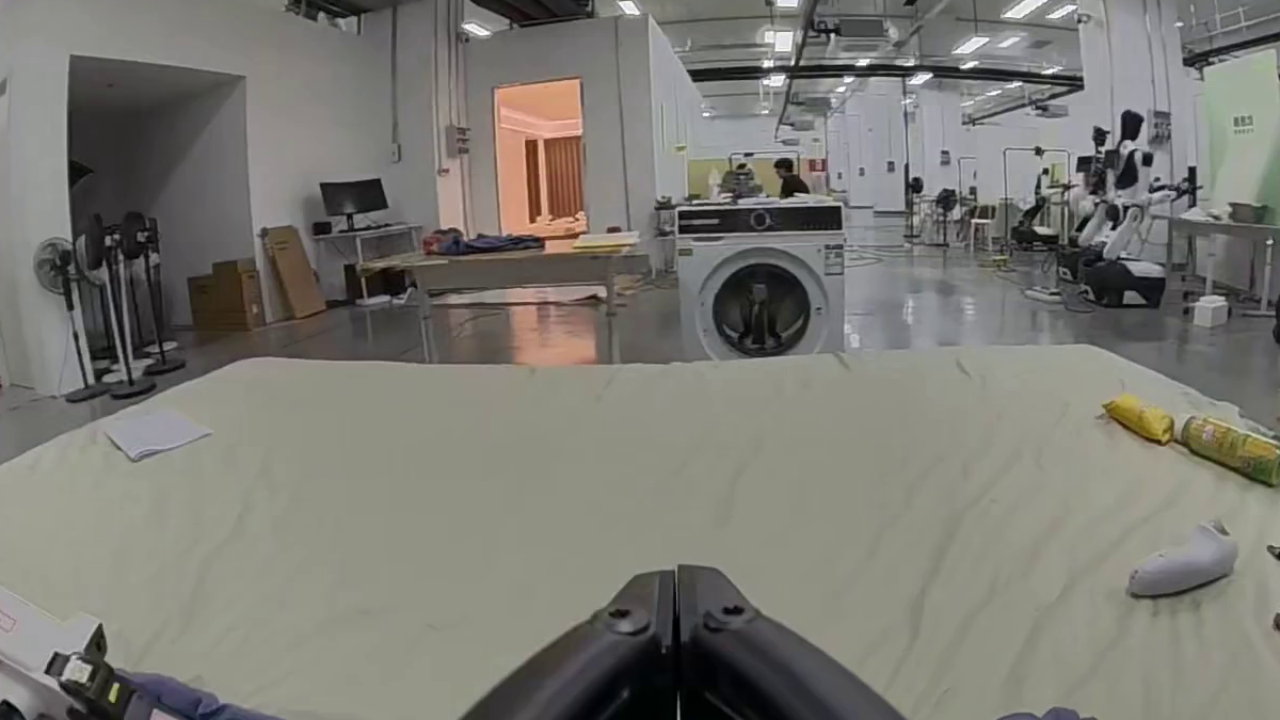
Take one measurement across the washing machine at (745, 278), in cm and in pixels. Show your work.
Physical size: about 58.2 cm
Edges: (678, 280), (843, 276)
Apparent size = sqrt((843 - 678)^2 + (280 - 276)^2) = 165 px
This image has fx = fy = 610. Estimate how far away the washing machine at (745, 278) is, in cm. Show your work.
Distance = focal length * physical size / apparent size = 610 * 58.2 / 165 = 215.2 cm
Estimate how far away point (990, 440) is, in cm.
71.3
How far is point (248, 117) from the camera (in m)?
4.425
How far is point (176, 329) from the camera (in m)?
4.670
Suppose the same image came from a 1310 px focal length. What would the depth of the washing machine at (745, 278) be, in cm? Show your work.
Distance = focal length * physical size / apparent size = 1310 * 58.2 / 165 = 462.1 cm
